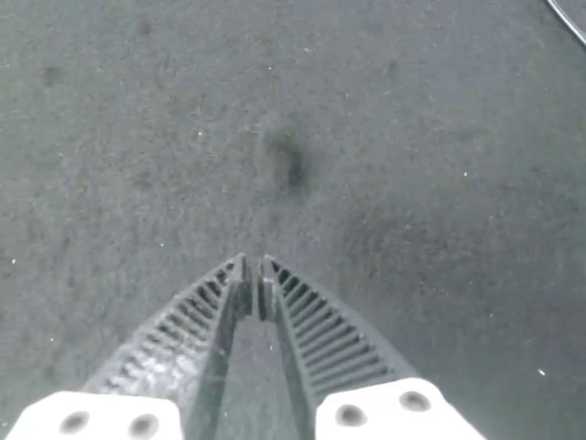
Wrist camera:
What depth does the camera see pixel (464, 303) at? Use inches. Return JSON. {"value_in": 6.5}
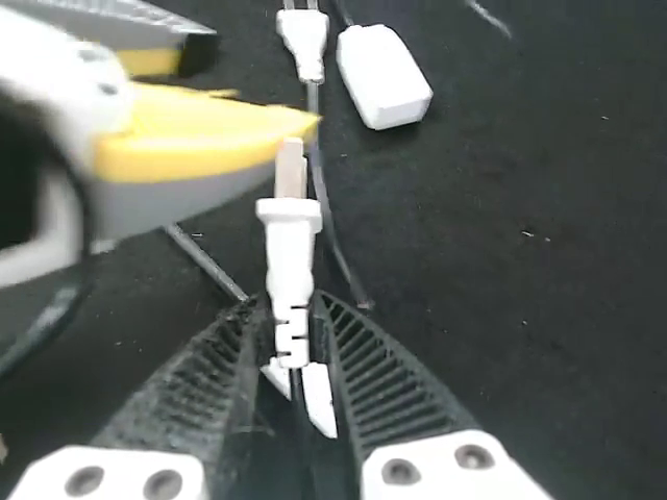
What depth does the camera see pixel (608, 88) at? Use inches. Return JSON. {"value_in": 10.4}
